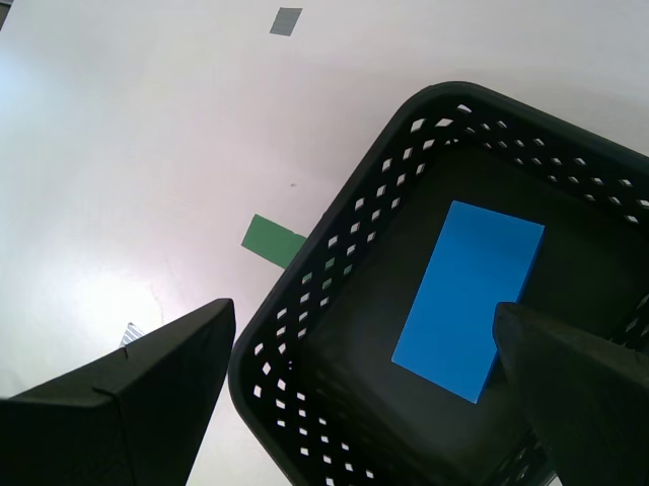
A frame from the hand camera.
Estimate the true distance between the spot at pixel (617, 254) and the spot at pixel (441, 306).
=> Straight line: 129 mm.
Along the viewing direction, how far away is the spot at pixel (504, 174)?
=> Looks like 329 mm.
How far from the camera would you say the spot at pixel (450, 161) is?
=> Roughly 349 mm from the viewpoint.
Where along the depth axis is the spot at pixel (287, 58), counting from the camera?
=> Roughly 419 mm.
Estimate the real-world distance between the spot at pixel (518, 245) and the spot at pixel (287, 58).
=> Straight line: 296 mm.
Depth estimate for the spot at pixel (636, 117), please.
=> Estimated at 296 mm.
